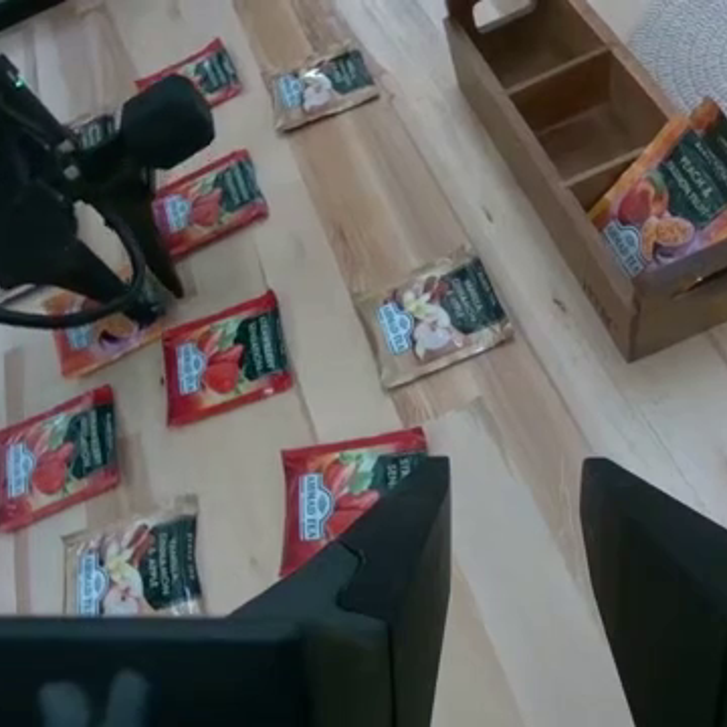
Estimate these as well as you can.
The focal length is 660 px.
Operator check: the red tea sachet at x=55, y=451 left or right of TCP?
Left.
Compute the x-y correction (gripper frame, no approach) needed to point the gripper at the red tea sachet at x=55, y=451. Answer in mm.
239mm to the left, then 119mm down.
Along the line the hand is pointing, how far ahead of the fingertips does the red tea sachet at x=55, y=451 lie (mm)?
~235mm.
